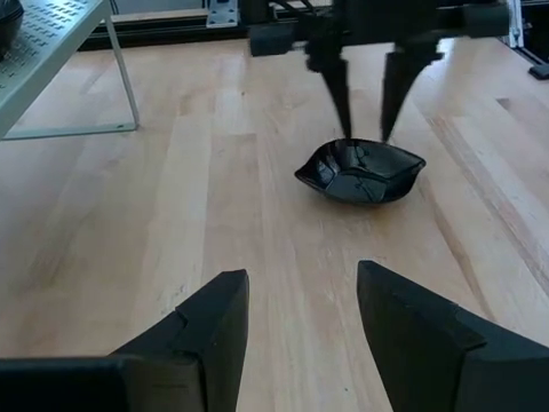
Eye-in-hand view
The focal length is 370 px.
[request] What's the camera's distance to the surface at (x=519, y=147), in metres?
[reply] 0.369 m
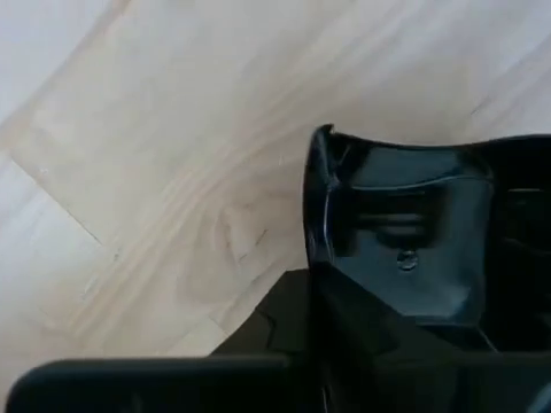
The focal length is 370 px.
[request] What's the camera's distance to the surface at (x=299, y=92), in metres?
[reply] 0.126 m
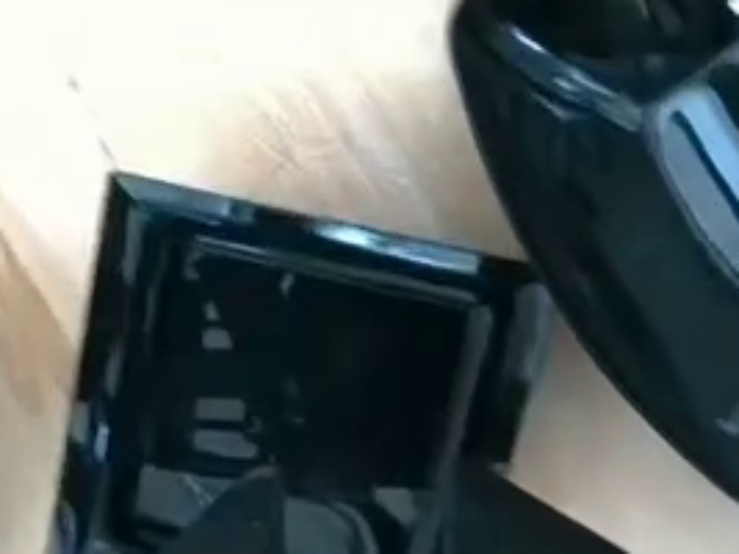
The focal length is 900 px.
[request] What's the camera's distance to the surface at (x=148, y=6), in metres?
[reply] 0.129 m
